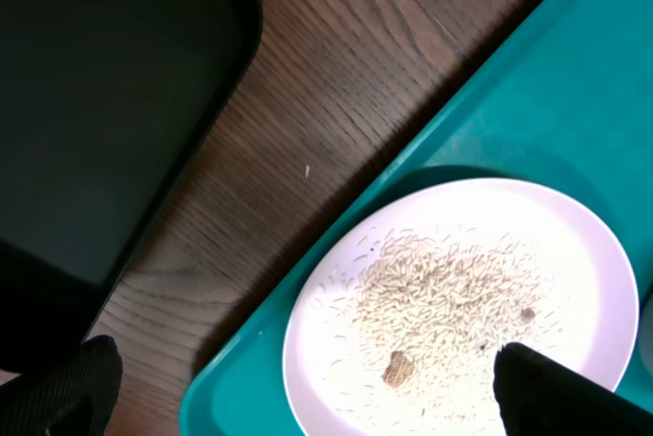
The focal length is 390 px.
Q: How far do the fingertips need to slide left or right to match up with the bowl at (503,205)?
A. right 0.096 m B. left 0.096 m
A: A
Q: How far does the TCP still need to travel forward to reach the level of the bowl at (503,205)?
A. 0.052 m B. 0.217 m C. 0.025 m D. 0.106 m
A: D
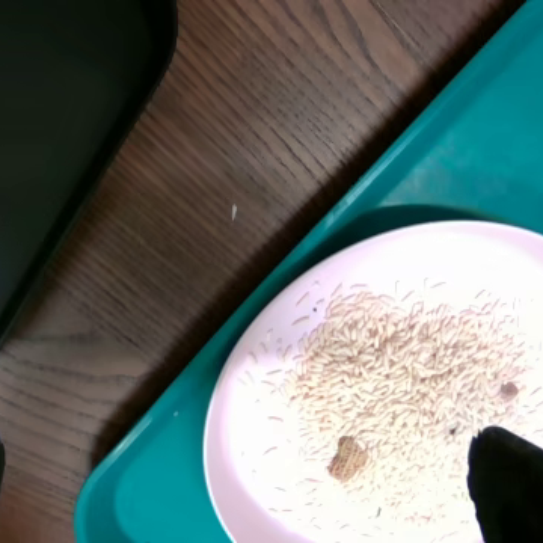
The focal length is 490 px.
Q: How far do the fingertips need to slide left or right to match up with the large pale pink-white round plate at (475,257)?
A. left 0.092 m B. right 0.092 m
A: B
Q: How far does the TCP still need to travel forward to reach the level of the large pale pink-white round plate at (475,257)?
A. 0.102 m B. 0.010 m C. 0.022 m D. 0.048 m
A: A
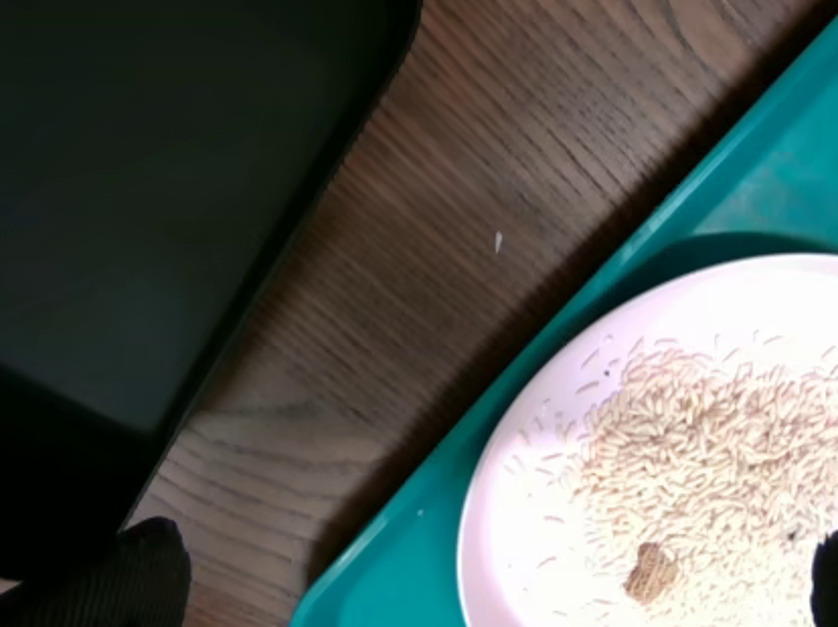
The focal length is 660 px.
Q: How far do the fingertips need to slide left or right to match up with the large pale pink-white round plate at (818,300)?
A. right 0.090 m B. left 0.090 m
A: A
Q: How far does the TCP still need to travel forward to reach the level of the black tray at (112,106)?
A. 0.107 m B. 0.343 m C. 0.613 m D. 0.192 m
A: A
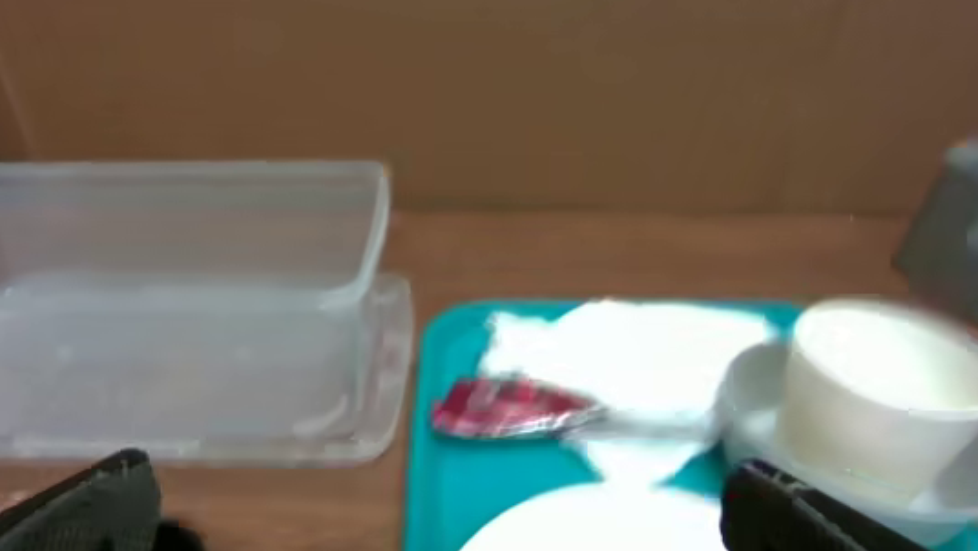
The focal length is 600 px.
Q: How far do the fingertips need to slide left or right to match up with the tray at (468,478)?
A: right 0.013 m
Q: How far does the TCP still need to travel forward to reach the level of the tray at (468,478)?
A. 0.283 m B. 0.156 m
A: B
